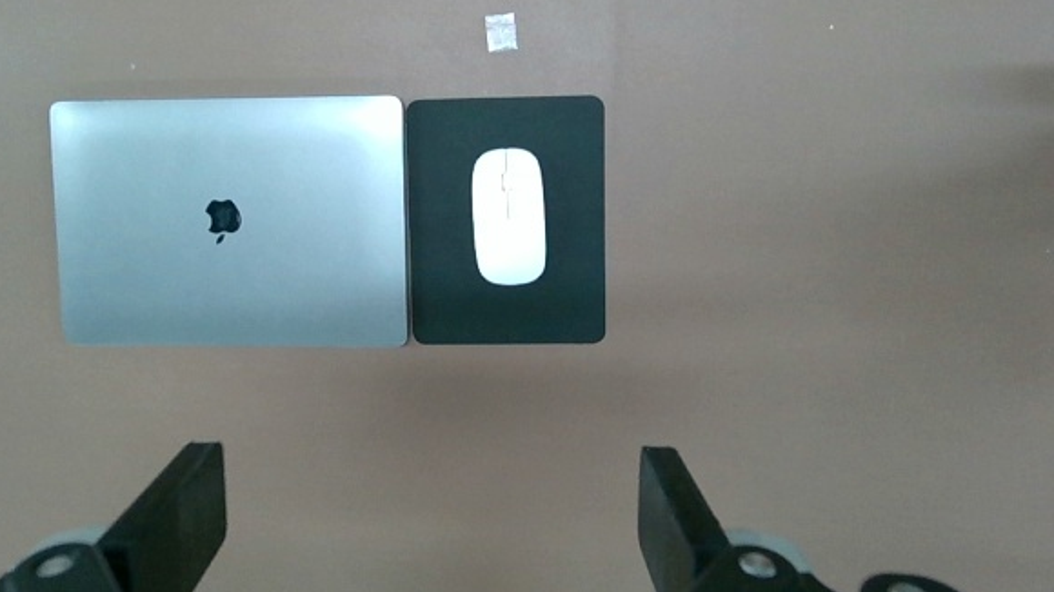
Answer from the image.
To fit around the white mouse, the fingers should spread 2.3 inches.
The span of the white mouse along its longest direction is 4.4 inches.
The camera depth at the white mouse is 22.9 inches.
